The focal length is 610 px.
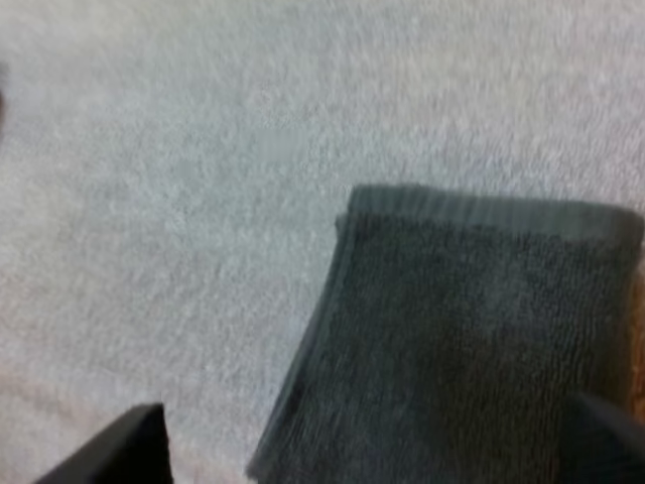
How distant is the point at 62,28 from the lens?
0.41 m

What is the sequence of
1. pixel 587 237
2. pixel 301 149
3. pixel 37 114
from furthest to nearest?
pixel 37 114 → pixel 301 149 → pixel 587 237

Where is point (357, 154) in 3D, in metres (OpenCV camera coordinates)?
(0.014, -0.049, 0.310)

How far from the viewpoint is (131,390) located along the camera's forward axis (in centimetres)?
33.1

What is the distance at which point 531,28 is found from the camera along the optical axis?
0.950 feet

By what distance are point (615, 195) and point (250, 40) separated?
0.21m

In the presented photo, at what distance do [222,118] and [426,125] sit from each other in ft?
0.39

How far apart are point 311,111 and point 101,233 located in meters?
0.14

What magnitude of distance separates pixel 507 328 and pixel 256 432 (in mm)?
131

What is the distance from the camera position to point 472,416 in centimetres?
25.4

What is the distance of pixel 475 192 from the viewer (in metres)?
0.28

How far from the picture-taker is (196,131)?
35.0 cm

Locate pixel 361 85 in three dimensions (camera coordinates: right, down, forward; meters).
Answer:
(0.016, -0.086, 0.317)

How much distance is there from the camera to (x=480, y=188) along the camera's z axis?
283 millimetres

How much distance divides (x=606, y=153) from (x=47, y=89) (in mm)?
336

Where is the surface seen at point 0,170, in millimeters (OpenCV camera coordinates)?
(-214, -52, 402)

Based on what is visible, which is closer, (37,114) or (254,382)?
(254,382)

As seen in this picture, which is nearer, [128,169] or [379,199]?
[379,199]

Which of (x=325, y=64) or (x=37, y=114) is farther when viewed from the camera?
(x=37, y=114)

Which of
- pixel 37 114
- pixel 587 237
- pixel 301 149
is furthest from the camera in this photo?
pixel 37 114

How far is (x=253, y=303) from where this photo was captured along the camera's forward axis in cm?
31.5

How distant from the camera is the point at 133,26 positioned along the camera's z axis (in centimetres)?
38.4
